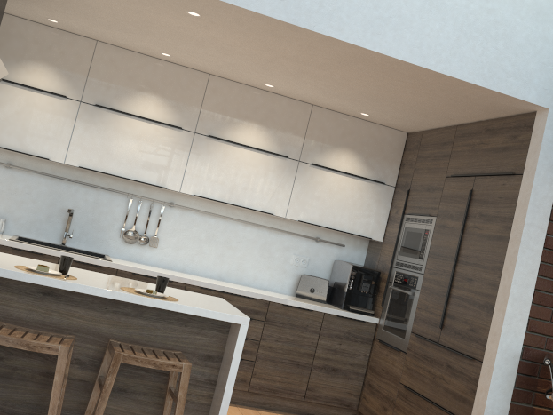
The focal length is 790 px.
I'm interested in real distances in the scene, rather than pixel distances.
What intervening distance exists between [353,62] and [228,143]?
1.80 metres

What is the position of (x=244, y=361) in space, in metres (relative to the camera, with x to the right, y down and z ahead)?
(-0.23, 1.15, 5.99)

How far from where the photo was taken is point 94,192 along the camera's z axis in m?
6.27

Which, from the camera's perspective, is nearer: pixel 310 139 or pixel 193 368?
pixel 193 368

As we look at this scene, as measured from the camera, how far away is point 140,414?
4.23 metres

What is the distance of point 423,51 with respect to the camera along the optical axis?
171 inches

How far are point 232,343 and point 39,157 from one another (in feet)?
8.06

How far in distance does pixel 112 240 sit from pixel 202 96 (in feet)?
4.37

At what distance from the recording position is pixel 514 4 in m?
4.47

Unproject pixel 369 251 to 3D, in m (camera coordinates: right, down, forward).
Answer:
(0.80, 0.38, 6.77)

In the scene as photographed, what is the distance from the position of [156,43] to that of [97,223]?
1565 millimetres

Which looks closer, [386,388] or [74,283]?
[74,283]

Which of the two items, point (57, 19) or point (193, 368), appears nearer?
point (193, 368)

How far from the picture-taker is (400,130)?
257 inches

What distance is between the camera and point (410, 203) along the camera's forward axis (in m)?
6.17

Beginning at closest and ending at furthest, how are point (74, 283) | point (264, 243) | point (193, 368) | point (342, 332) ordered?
point (74, 283) → point (193, 368) → point (342, 332) → point (264, 243)

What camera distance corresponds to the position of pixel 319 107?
6.36m

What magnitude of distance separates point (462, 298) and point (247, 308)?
1.72m

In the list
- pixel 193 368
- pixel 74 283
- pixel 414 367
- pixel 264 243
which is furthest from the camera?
pixel 264 243

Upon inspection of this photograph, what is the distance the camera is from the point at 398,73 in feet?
15.2

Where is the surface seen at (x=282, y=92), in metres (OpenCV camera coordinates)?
(0.05, -0.90, 6.18)

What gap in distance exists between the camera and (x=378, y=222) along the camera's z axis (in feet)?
21.4

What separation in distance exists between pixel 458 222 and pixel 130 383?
2425 millimetres
